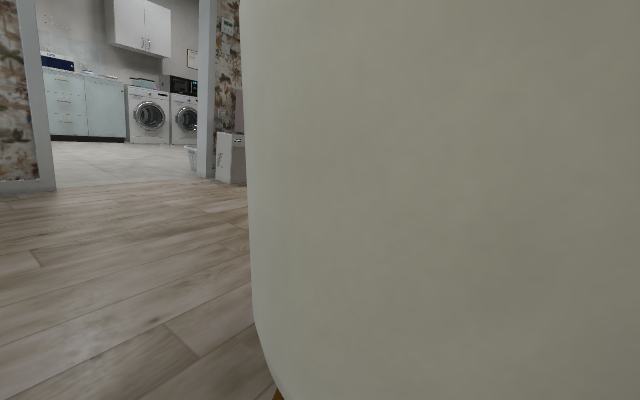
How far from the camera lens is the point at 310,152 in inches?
6.42

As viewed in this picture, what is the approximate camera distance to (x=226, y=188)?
242.2cm

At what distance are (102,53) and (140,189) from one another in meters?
3.583

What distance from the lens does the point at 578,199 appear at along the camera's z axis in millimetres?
103

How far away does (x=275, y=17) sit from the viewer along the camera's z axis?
16.6 centimetres

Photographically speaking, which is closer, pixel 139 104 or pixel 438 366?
pixel 438 366

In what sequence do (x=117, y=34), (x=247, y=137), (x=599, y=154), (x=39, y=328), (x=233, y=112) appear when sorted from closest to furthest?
(x=599, y=154), (x=247, y=137), (x=39, y=328), (x=233, y=112), (x=117, y=34)

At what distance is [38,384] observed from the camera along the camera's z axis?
1.990ft

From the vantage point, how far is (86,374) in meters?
0.642

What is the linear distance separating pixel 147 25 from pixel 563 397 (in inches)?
225.87

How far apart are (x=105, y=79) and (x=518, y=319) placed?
5094mm

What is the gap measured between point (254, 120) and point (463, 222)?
0.545 feet

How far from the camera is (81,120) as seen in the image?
3.728 meters

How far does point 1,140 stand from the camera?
5.151 feet

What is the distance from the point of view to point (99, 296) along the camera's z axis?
2.952ft

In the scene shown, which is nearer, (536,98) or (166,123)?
(536,98)

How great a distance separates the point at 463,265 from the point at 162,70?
604.5 centimetres

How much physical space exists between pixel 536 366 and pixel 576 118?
0.365 feet

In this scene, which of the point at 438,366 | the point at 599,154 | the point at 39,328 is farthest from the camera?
the point at 39,328

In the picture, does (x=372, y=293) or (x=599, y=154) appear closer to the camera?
(x=599, y=154)

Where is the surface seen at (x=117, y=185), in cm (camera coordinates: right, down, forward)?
(-153.9, -11.0, 209.6)

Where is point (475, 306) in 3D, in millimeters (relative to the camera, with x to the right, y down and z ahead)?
(73, 50, 130)

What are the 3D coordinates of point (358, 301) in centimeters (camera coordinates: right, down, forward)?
(2.3, 6.0, 16.3)
